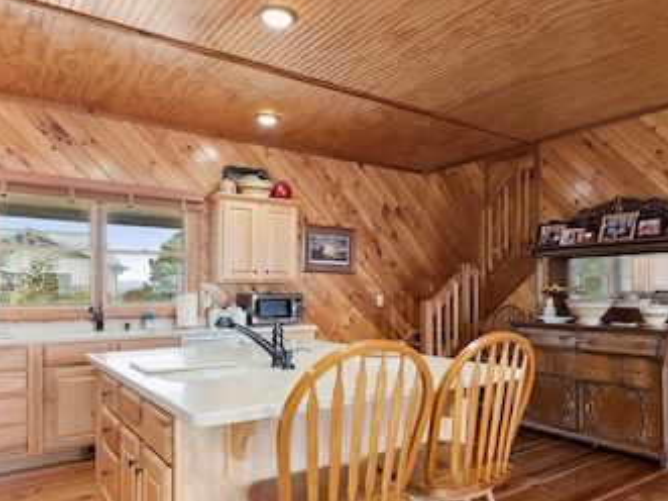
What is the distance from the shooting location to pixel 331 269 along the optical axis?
5.96 m

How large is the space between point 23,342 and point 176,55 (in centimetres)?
219

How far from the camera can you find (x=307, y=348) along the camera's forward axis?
113 inches

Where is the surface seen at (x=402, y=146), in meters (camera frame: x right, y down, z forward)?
(0.73, -1.04, 5.68)

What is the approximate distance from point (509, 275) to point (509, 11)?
3.17 meters

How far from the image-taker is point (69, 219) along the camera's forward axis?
4899mm

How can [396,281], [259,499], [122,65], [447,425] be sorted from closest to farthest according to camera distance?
1. [259,499]
2. [447,425]
3. [122,65]
4. [396,281]

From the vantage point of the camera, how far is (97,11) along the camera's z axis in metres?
3.26

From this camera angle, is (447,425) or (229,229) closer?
(447,425)

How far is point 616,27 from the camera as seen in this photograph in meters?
3.02

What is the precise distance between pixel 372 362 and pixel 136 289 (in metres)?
3.22

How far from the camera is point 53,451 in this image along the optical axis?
413 centimetres

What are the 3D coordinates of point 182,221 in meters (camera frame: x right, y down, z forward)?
(-1.32, -0.24, 5.27)

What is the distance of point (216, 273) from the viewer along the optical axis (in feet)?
17.0

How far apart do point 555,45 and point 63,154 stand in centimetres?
381

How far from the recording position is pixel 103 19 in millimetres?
3346

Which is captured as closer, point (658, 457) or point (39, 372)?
point (658, 457)

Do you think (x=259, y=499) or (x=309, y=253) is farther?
(x=309, y=253)

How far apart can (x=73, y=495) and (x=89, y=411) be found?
30.2 inches

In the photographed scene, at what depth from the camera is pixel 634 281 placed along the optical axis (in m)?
4.27

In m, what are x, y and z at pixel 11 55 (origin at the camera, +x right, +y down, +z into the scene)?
(-1.96, -1.18, 3.91)

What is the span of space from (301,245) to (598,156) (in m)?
2.97

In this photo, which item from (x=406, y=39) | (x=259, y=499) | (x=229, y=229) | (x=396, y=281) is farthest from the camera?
(x=396, y=281)
